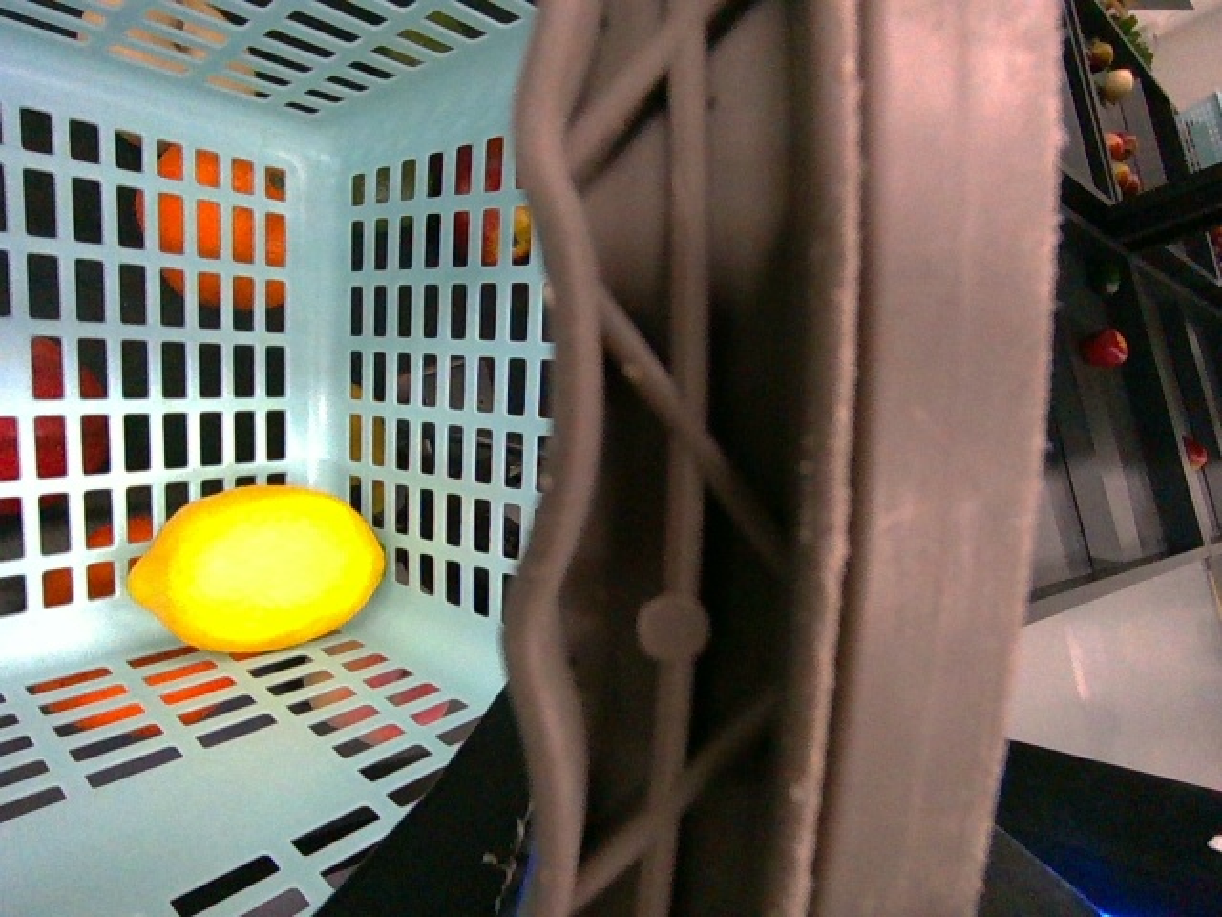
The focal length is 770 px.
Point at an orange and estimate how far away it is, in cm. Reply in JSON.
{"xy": [239, 230], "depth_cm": 30.0}
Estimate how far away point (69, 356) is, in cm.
25.8
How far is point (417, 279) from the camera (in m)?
0.30
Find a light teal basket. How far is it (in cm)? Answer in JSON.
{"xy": [180, 782], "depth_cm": 22.7}
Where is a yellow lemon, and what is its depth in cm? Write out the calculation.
Position in the image: (256, 568)
Opposite edges: (256, 486), (256, 650)
Size in pixels = 650 - 486 = 164 px
Physical size ≈ 6.1 cm
Depth = focal length * physical size / size in pixels = 770 * 6.1 / 164 = 28.6 cm
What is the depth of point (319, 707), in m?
0.27
